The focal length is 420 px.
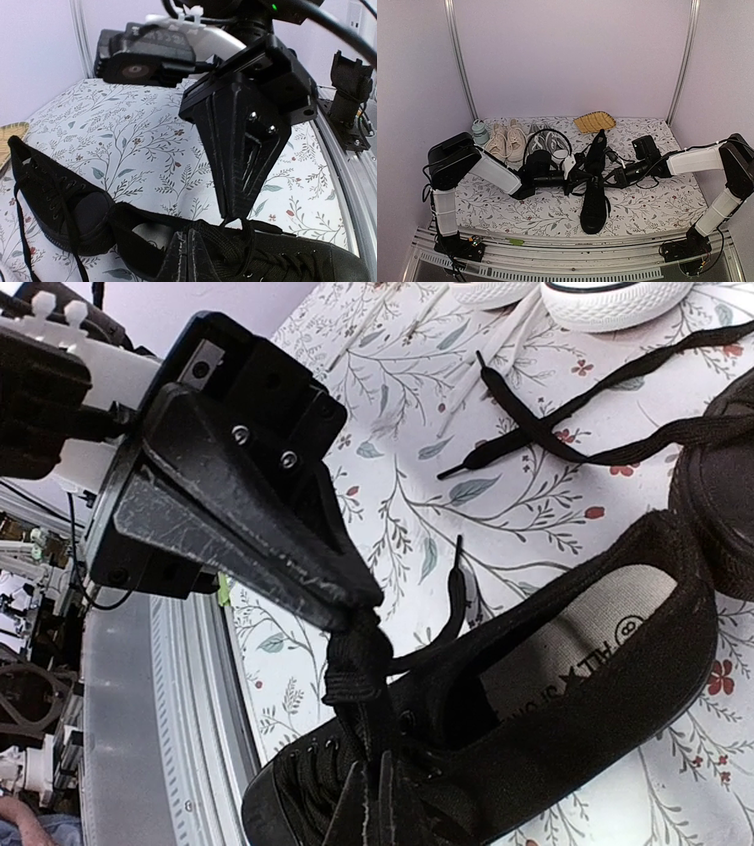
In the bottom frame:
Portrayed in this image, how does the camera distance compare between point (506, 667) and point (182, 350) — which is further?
point (506, 667)

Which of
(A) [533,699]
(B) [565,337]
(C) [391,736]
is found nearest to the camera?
(C) [391,736]

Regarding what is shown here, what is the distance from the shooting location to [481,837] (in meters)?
0.125

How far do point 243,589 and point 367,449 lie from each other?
159 millimetres

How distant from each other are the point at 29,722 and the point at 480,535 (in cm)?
237.3

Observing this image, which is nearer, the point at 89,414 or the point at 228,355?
the point at 89,414

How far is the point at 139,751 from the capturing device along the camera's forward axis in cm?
40.4

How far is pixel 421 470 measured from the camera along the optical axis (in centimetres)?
25.3

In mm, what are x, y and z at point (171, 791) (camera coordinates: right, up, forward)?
(-195, -217, 325)

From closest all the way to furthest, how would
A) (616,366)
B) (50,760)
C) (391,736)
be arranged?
(391,736)
(616,366)
(50,760)

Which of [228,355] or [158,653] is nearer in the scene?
[228,355]

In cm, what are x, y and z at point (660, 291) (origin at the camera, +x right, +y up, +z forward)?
(14.3, 13.7, 14.6)

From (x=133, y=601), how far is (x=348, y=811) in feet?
2.023

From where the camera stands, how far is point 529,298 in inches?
8.80

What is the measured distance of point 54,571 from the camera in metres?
1.114

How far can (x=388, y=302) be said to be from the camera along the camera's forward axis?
1.186ft

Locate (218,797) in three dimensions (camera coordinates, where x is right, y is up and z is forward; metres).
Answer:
(-0.125, -0.184, 0.279)

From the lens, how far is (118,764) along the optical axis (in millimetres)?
444

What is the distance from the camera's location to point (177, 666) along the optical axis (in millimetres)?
390

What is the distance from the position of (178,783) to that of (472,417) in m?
0.390

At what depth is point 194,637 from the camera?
382mm

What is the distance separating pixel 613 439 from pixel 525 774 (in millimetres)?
155

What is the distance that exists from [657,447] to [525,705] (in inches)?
4.44
